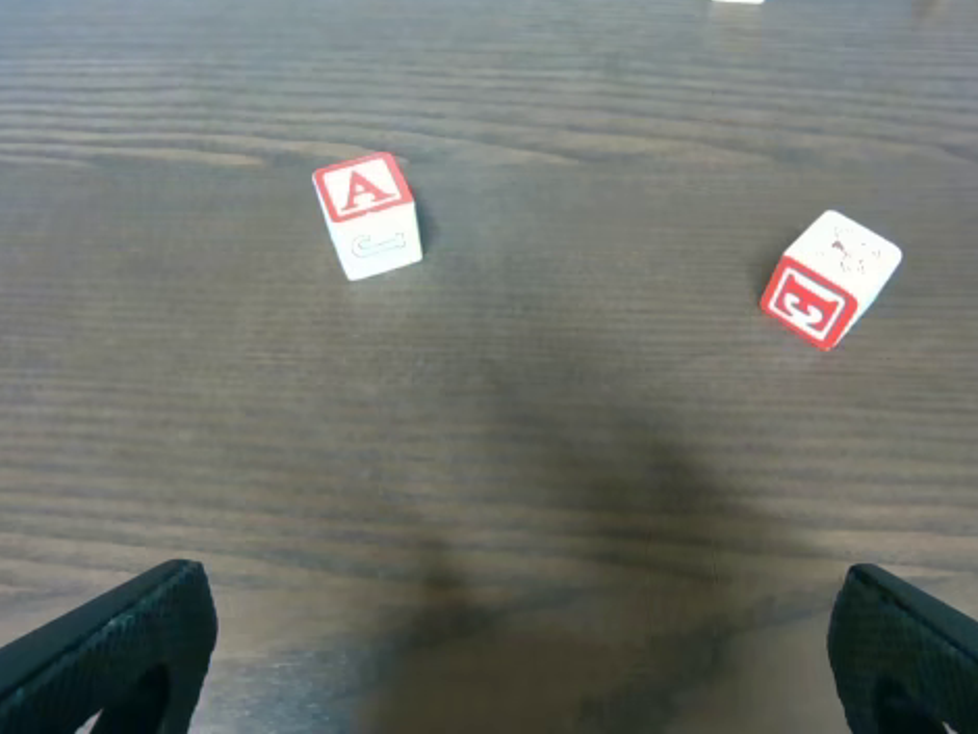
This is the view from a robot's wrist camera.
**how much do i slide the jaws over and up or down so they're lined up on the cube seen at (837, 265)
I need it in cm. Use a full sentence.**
Depth aside, aligning with the cube seen at (837, 265) needs a move of 10.6 cm to the right and 0.3 cm up.

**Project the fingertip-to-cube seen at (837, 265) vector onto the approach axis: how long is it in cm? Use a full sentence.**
The gripper's remaining advance to be level with the cube seen at (837, 265) is 14.2 cm.

